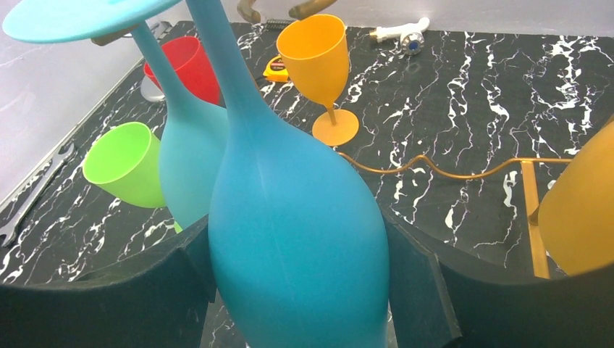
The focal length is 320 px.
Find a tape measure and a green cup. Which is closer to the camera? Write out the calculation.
Tape measure: pixel (276, 72), depth ≈ 58.5 cm
Green cup: pixel (120, 164), depth ≈ 37.5 cm
Depths: 37.5 < 58.5
Closer to the camera: green cup
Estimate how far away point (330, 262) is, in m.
0.10
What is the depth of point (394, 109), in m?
0.49
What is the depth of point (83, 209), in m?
0.54
